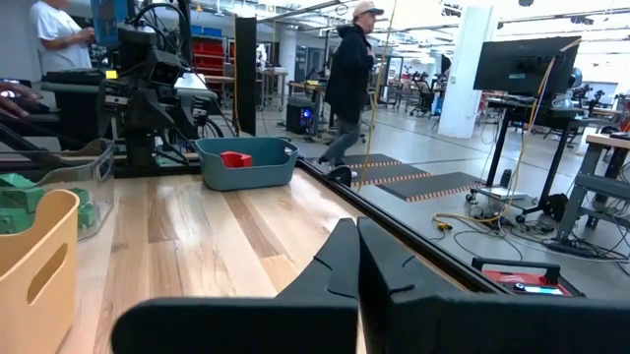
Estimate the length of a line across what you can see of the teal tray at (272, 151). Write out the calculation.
Actual span ≈ 19.0 cm
Edge pixels: (201, 164), (294, 164)
Span in the image = 294 - 201 = 93 px
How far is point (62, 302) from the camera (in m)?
0.267
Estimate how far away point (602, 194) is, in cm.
244.6
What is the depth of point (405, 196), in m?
3.403
